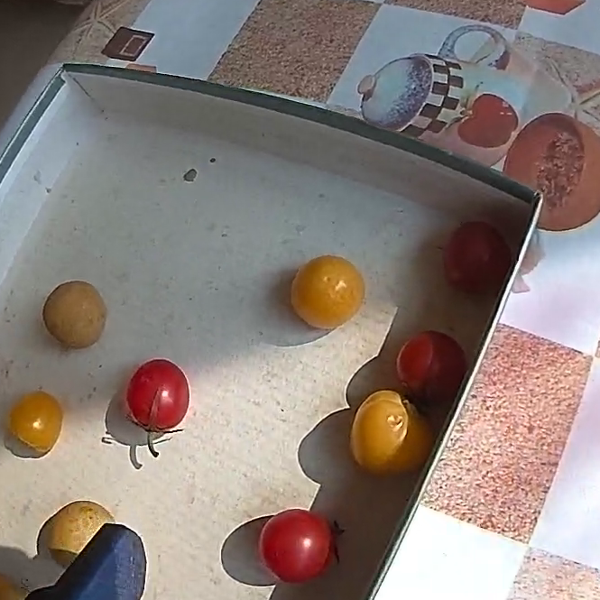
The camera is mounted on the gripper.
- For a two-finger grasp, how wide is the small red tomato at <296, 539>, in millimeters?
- 22mm wide.
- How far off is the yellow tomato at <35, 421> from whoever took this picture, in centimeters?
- That's 17.7cm.
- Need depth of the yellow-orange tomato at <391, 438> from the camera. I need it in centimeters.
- It's 15.6cm away.
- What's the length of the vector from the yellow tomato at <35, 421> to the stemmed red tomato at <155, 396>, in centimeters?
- They're about 5.6cm apart.
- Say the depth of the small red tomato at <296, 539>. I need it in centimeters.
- The small red tomato at <296, 539> sits about 15.7cm away.
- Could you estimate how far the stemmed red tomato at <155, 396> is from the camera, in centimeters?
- 17.0cm.
